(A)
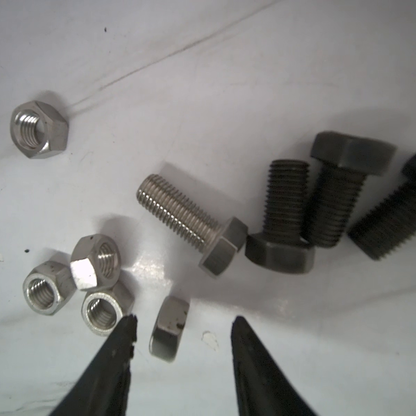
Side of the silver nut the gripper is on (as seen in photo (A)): right
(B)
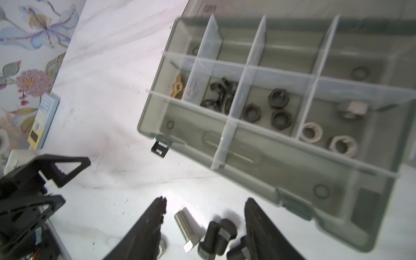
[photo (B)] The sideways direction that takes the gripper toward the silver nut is right.
